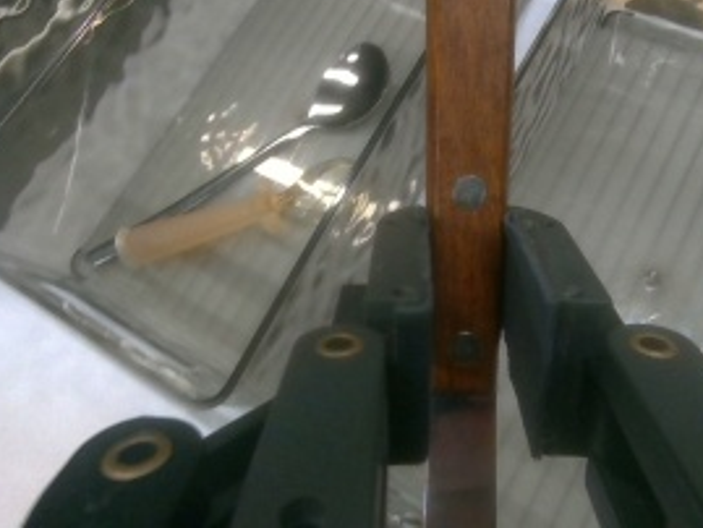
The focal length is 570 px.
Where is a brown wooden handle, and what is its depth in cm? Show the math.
Location: (471, 58)
Opposite edges: (429, 147), (505, 147)
Size in the image = 505 - 429 = 76 px
Actual size ≈ 1.1 cm
Depth = focal length × actual size / size in the image = 570 × 1.1 / 76 = 8.2 cm
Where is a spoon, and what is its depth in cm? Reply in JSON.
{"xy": [346, 87], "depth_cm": 27.9}
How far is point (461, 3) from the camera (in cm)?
7.9
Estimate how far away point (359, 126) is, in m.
0.296
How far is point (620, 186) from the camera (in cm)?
26.4
